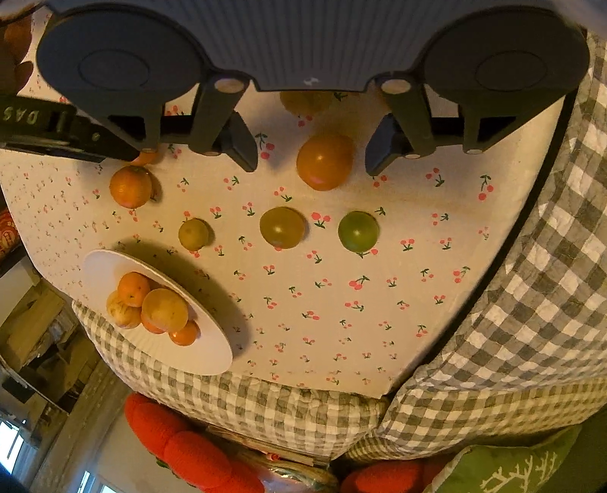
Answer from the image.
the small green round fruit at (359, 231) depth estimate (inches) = 7.2
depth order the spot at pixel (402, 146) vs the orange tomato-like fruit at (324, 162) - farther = orange tomato-like fruit at (324, 162)
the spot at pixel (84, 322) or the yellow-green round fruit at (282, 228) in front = yellow-green round fruit at (282, 228)
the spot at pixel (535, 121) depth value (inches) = 5.1
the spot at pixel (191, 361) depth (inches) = 12.7
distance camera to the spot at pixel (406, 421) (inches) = 10.9
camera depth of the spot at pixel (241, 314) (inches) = 11.5
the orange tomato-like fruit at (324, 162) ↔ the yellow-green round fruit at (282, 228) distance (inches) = 2.4
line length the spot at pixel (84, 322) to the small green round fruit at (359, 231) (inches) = 21.8
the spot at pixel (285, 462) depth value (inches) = 17.7
